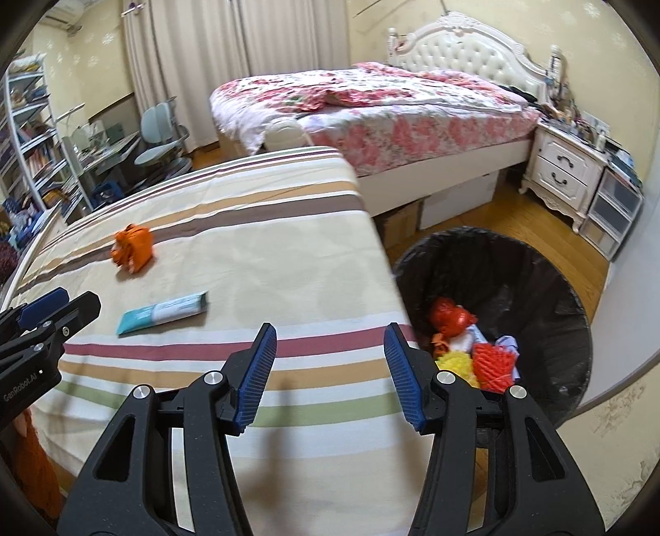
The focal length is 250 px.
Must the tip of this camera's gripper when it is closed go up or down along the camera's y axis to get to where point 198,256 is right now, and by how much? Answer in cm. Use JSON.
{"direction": "up", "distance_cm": 4.6}

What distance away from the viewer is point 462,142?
824 millimetres

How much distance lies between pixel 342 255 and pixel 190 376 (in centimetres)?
13.7

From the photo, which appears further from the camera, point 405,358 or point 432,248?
point 432,248

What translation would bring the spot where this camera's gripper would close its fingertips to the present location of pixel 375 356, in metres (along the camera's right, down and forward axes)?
(0.024, 0.014, 0.006)

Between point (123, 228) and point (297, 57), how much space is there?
9.546 feet

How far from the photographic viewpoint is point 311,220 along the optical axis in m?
0.225

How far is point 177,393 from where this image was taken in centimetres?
6.3

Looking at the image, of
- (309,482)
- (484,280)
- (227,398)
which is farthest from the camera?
(484,280)

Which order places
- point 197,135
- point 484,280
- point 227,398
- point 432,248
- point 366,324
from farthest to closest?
point 197,135 → point 484,280 → point 432,248 → point 366,324 → point 227,398

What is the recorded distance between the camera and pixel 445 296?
0.340 metres

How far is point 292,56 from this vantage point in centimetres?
206.1

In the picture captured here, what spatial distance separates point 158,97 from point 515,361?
9.874ft

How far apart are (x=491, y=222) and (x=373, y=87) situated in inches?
35.90

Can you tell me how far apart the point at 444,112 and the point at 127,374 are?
3.286 ft

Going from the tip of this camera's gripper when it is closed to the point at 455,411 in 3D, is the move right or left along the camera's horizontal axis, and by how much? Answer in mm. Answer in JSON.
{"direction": "right", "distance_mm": 35}

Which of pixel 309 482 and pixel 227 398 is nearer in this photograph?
pixel 227 398

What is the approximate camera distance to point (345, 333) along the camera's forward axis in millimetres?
147

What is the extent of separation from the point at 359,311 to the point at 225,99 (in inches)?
60.51

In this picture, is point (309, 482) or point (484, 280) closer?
point (309, 482)

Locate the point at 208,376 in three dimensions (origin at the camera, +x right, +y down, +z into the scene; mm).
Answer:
(-40, 36, 70)

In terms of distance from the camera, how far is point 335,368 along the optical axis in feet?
0.433

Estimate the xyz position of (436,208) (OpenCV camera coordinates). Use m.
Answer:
(0.486, -0.270, 1.082)

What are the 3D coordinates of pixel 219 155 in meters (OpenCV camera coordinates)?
(-1.119, -1.108, 2.195)

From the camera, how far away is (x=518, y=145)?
1.048 meters

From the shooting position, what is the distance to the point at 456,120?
73.5 centimetres

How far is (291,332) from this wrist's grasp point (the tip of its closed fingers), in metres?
0.032
